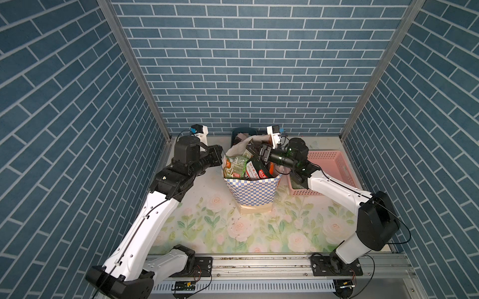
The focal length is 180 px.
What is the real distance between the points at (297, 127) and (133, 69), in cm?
97.4
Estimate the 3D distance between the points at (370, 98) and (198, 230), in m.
1.129
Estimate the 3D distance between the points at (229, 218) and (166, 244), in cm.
29.6
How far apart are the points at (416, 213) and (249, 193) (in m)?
0.670
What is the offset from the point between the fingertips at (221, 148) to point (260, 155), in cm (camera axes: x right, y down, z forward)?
14.6, 2.7, -1.3
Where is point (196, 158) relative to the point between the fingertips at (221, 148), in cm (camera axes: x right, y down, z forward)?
-4.3, 3.1, -18.7
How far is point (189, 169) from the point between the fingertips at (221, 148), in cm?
21.9
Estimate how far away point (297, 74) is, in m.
0.950
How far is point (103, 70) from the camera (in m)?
0.717
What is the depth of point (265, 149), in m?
0.675
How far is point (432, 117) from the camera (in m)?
0.668
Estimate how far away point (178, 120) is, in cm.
117.0
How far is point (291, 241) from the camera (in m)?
0.822
